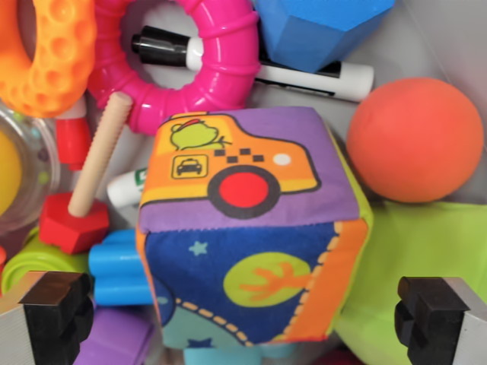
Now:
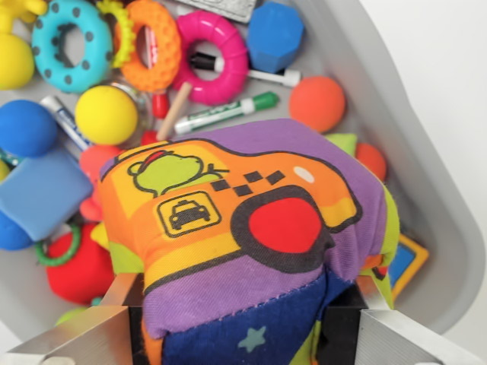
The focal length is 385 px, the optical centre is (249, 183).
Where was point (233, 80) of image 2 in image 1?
[223, 87]
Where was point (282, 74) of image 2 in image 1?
[336, 72]
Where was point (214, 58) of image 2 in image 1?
[184, 39]
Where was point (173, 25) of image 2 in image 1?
out of view
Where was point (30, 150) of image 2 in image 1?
out of view
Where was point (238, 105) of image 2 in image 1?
hidden
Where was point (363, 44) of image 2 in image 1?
out of view
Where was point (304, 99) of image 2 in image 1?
[394, 133]
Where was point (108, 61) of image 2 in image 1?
out of view
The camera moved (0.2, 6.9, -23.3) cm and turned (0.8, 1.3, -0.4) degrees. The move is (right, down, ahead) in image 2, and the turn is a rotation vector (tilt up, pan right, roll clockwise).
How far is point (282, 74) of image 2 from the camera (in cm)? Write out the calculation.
Match in image 1: (336, 72)
Lens distortion: small
With the camera's turn undone = (336, 72) rotated by (-0.8, -1.3, 0.4) degrees = (327, 79)
Disparity in x = 327 − 282 = 45 px
Pixels from centre = 327 − 249 = 78 px
Depth = (focal length × move right − pixels from centre × move ahead) / disparity = (385 × 0.2 − 78 × (-23.3)) / 45 = (77 − (-1817.4)) / 45 = 1894.4 / 45 = 42.1 cm
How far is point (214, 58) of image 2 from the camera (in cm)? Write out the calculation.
Match in image 1: (184, 39)
Lens distortion: small
With the camera's turn undone = (184, 39) rotated by (-0.8, -1.3, 0.4) degrees = (176, 44)
Disparity in x = 176 − 214 = -38 px
Pixels from centre = 176 − 249 = -73 px
Depth = (focal length × move right − pixels from centre × move ahead) / disparity = (385 × 0.2 − (-73) × (-23.3)) / (-38) = (77 − 1700.9) / (-38) = -1623.9 / (-38) = 42.7 cm
